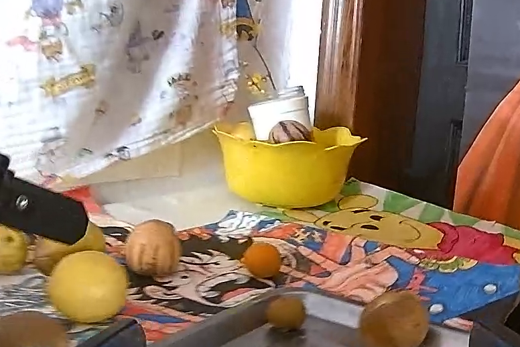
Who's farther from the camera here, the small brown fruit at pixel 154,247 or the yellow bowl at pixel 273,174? The yellow bowl
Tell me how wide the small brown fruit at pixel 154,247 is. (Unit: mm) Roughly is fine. 52 mm
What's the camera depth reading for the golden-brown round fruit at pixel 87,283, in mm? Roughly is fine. 332 mm
